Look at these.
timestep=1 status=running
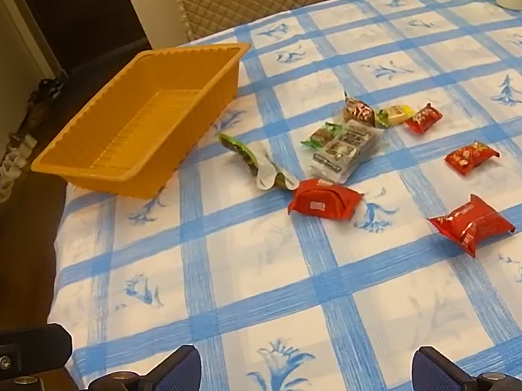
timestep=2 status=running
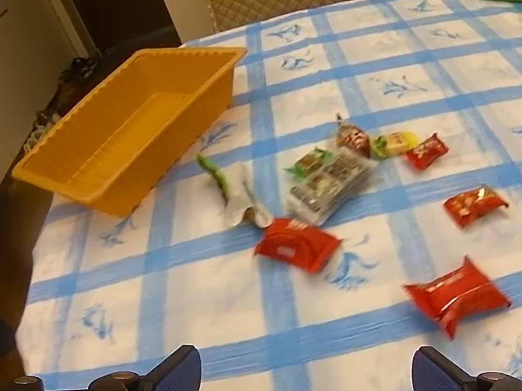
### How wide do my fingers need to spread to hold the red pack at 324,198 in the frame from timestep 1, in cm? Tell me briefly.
Maybe 3.5 centimeters.

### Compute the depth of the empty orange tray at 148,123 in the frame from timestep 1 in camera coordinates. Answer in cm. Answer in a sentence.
It's roughly 60.6 centimeters from the lens.

